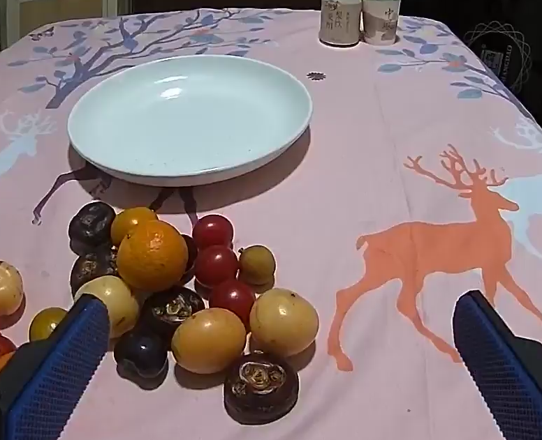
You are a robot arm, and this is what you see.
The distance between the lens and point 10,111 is 19.2in.
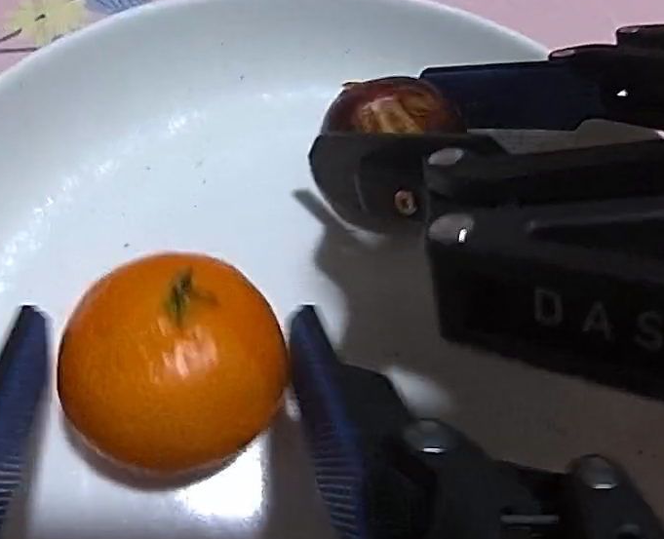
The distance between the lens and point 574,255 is 2.9in.
